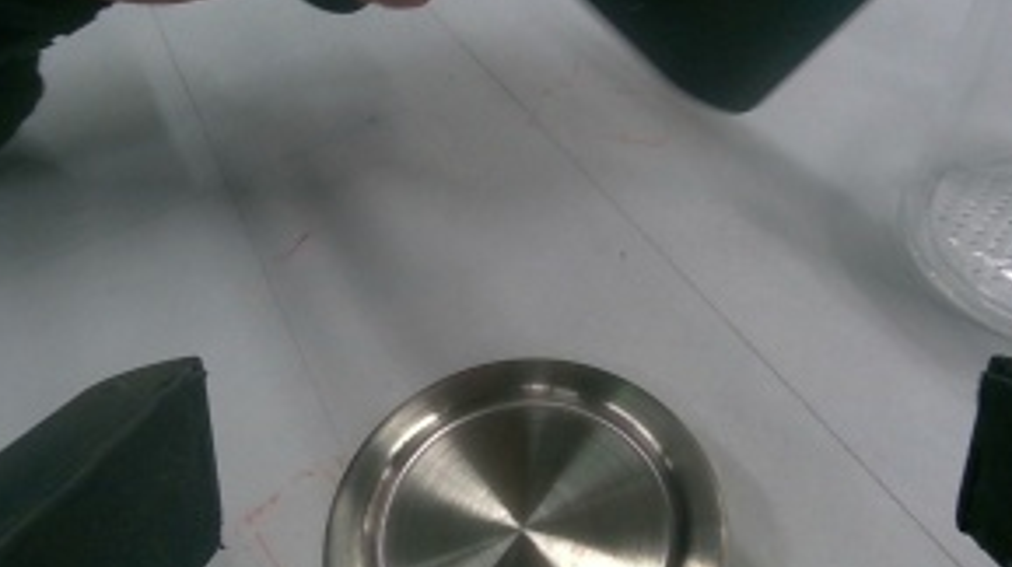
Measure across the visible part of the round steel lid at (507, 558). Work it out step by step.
Actual span ≈ 6.9 cm
Edge pixels: (327, 558), (723, 558)
Span in pixels = 723 − 327 = 396 px
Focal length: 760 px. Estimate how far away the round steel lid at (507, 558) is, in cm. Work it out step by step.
Distance from the camera = focal length × actual span / span in pixels = 760 × 6.9 / 396 = 13.2 cm
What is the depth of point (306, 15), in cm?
29.1
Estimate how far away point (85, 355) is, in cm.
19.9
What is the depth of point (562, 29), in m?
0.264
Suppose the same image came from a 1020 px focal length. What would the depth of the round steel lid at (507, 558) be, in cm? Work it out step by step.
Distance from the camera = focal length × actual span / span in pixels = 1020 × 6.9 / 396 = 17.8 cm
